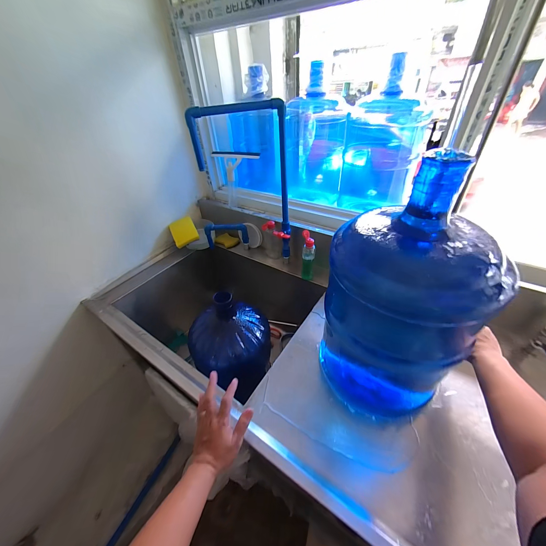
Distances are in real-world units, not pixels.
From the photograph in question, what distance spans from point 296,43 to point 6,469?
189.9 centimetres

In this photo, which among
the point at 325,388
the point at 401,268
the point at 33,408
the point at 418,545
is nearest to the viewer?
the point at 401,268

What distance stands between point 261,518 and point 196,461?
2.997ft

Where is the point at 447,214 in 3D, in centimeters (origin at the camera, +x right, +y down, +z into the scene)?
(23.5, -7.9, 32.2)

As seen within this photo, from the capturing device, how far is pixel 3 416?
0.72 metres

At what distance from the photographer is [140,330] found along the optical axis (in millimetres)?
725

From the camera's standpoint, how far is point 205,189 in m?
1.19

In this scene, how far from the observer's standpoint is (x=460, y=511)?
41.8cm

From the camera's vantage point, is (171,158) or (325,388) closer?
(325,388)

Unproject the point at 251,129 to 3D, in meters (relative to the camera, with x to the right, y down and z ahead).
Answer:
(-0.100, -0.673, 1.121)

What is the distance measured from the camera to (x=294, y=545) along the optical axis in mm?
944

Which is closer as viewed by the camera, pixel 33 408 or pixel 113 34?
pixel 113 34

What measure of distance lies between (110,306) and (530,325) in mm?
1238

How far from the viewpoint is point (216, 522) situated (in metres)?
1.00

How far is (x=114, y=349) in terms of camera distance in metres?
0.98

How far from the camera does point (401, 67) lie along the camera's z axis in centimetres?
68.4

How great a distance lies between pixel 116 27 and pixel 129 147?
32.3 cm

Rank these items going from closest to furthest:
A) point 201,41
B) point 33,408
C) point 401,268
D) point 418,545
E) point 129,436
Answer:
point 401,268
point 418,545
point 33,408
point 201,41
point 129,436

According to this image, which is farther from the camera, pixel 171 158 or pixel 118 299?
pixel 171 158

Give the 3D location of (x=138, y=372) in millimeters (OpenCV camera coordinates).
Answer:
(-620, 459, 1103)

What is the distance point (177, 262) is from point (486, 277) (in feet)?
3.35

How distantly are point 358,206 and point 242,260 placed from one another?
0.60 metres

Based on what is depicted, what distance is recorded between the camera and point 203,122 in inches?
37.73
